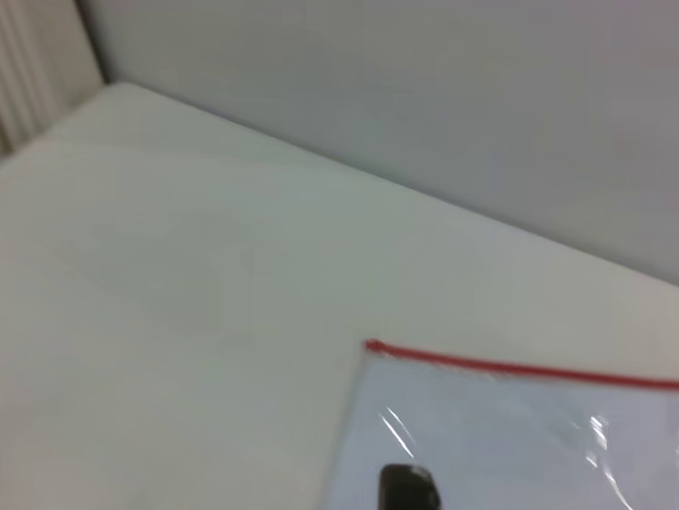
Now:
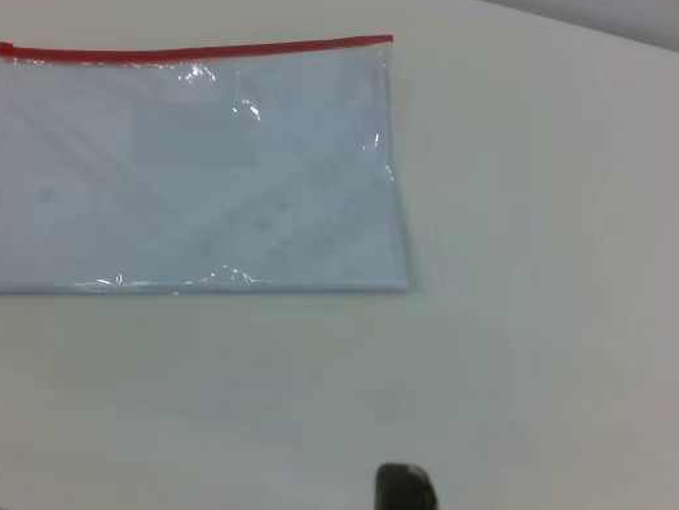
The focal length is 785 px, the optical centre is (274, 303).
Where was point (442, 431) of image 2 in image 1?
out of view
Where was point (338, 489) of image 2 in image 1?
out of view
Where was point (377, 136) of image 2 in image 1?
out of view
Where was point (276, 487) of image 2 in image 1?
out of view
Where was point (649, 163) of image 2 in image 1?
out of view
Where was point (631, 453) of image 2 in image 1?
out of view
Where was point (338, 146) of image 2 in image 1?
[656, 488]
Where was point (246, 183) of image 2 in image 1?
out of view
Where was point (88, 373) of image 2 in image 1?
out of view
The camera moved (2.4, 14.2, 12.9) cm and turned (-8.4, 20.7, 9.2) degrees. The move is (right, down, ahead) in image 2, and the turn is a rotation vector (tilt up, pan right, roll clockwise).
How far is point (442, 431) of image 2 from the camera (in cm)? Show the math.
Same point in image 1: out of view, so can't triangulate
Depth ≈ 50.6 cm
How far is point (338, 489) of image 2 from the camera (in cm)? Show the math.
Same point in image 1: out of view, so can't triangulate
Depth ≈ 48.0 cm
